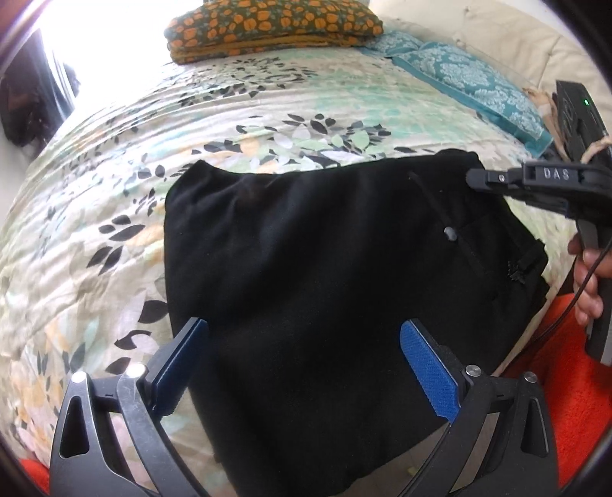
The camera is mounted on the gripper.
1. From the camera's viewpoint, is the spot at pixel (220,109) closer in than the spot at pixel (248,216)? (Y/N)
N
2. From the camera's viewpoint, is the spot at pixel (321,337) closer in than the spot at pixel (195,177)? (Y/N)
Y
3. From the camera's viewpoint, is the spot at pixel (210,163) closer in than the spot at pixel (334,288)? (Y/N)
N
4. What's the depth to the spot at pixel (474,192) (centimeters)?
roughly 16.7cm
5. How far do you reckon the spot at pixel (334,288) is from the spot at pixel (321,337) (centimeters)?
roughly 2.8cm
